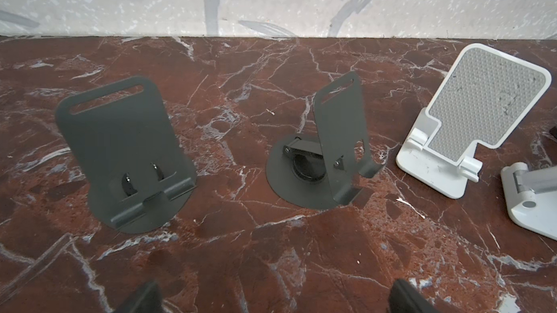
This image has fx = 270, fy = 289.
Of the black stand at (139, 170) and the white phone stand at (491, 87), which do my fingertips lie closer to?

The black stand.

